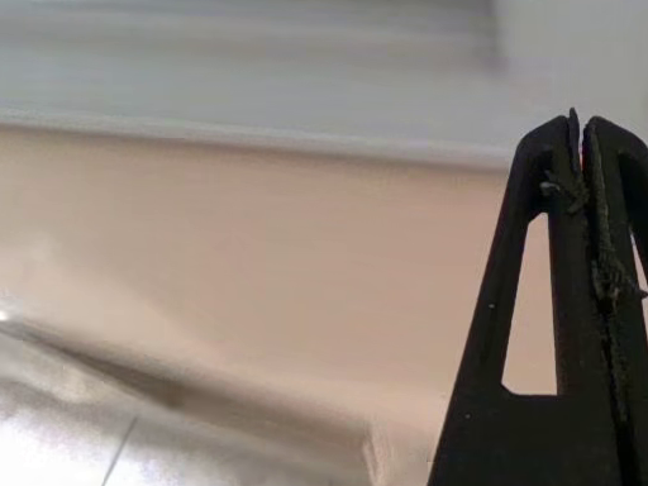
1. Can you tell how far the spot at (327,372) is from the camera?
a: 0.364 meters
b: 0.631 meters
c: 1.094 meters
a: 0.364 meters
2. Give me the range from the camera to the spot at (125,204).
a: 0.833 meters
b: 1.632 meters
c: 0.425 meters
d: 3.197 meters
c: 0.425 meters
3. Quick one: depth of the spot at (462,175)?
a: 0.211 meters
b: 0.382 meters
b: 0.382 meters
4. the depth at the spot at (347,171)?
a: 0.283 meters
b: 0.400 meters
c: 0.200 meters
b: 0.400 meters
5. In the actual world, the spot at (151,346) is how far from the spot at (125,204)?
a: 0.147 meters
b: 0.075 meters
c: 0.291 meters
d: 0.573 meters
b: 0.075 meters
